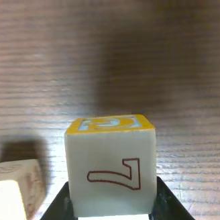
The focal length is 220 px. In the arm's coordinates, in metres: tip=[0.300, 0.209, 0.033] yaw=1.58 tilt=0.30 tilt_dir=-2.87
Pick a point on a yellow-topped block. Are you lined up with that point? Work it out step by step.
Yellow-topped block: pixel (110, 161)
Where the gripper would land: (107, 199)
Gap right in the picture: about 0.002 m
Gap up in the picture: about 0.022 m
Picture right, in the arm's axes = (cos(yaw), sin(yaw)) = (cos(1.58), sin(1.58)) = (-0.009, 1.000)
Picture up, in the arm's axes = (-sin(yaw), cos(yaw)) = (-1.000, -0.009)
Move = gap right * picture right + gap up * picture up = 0.002 * (-0.009, 1.000) + 0.022 * (-1.000, -0.009) = (-0.022, 0.002) m
New position = tip + move = (0.300, 0.209) + (-0.022, 0.002) = (0.278, 0.211) m
Distance to move = sqrt((-0.022)^2 + 0.002^2) = 0.022 m
Lined up (within 0.02 m)? 0.022 >= 0.02, so no
